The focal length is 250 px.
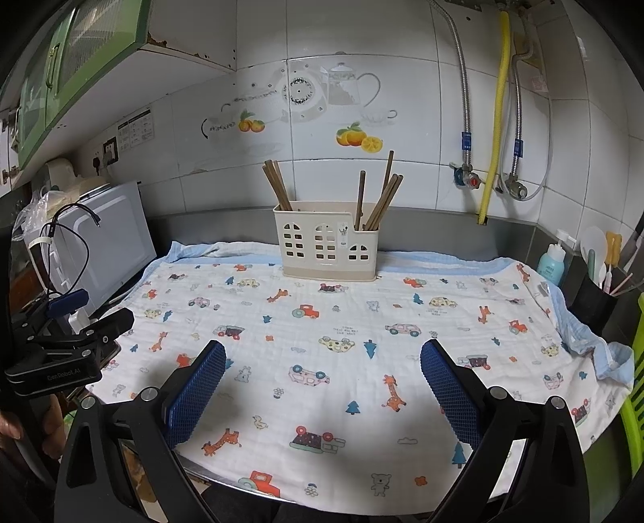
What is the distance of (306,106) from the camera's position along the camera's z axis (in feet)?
1.467

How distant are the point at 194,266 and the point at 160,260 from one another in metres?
0.143

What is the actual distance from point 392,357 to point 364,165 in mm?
398

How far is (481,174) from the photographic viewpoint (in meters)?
0.456

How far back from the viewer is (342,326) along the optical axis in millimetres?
381

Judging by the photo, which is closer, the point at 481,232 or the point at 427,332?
the point at 427,332

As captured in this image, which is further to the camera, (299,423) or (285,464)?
(299,423)

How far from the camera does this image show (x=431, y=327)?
1.193ft

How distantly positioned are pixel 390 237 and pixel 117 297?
68.8cm

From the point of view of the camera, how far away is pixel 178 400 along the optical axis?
66mm

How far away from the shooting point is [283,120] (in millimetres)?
470

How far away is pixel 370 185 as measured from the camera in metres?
0.525

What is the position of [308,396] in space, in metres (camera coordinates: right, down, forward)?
(-0.016, 0.150, 0.277)

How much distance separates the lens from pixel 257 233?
0.593 m

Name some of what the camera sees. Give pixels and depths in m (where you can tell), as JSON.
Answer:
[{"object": "yellow hose", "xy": [497, 120], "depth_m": 0.343}, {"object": "cream plastic utensil holder", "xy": [327, 241], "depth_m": 0.451}, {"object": "white microwave", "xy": [100, 237]}, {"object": "green rack", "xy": [639, 382]}, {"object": "blue bottle", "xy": [552, 262]}, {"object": "cartoon-printed cloth", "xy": [342, 342], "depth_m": 0.351}]

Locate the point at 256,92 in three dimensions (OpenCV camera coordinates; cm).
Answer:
(-14.8, -41.0, 43.6)

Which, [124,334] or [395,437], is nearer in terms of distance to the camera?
[395,437]

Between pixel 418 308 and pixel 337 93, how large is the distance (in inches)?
18.27
